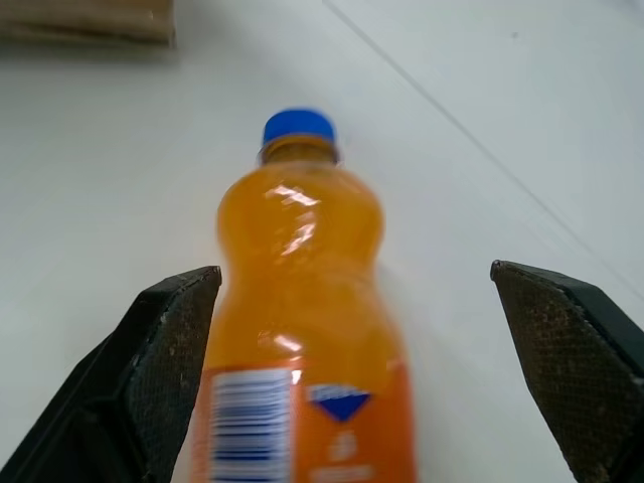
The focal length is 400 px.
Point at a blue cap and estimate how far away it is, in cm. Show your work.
Position in the image: (292, 118)
Edge pixels: (264, 127), (331, 125)
Span in pixels = √((331 − 264)² + (127 − 125)²) = 67 px
Actual span ≈ 2.4 cm
Distance = focal length × actual span / span in pixels = 400 × 2.4 / 67 = 14.3 cm
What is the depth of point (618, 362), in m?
0.06
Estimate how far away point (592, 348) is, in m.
0.07
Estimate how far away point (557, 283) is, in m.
0.08
